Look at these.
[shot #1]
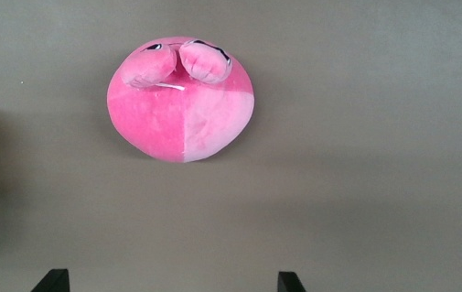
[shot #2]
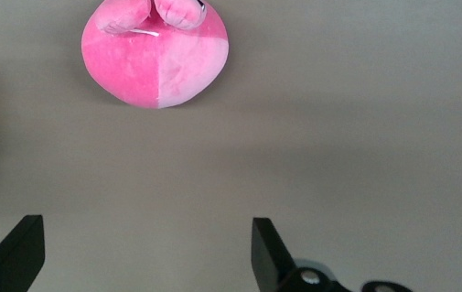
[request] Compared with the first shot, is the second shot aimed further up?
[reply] no
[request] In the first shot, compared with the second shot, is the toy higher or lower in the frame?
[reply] lower
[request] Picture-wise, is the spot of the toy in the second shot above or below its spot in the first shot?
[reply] above
